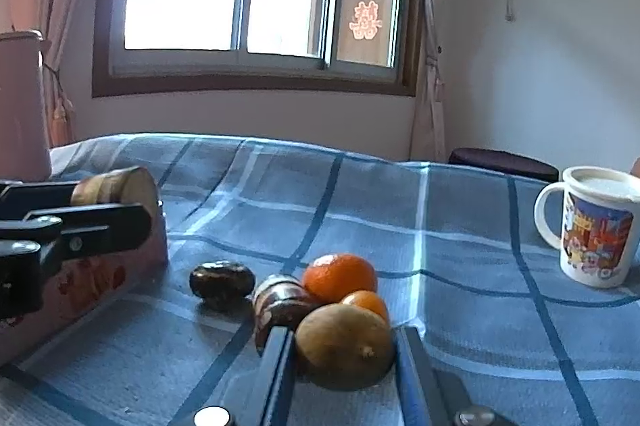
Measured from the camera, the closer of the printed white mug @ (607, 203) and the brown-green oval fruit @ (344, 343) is the brown-green oval fruit.
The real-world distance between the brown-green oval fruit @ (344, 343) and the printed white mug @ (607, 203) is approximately thirty centimetres.
